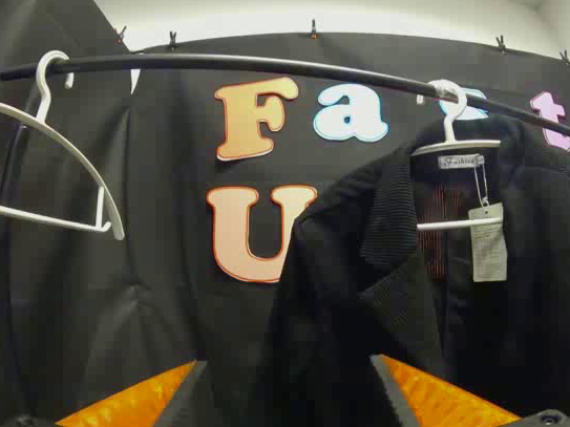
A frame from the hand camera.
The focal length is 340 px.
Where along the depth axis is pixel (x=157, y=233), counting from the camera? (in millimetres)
Depth: 1047 millimetres.

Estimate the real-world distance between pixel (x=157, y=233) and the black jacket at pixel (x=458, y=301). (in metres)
Roughly 0.944 metres in a straight line.

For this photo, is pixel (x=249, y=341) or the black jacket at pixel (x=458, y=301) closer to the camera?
The black jacket at pixel (x=458, y=301) is the nearer one.

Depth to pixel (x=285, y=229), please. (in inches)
That's 37.4 inches.

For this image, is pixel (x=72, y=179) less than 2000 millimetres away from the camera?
yes

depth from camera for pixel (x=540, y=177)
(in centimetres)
That's 26.5 centimetres.

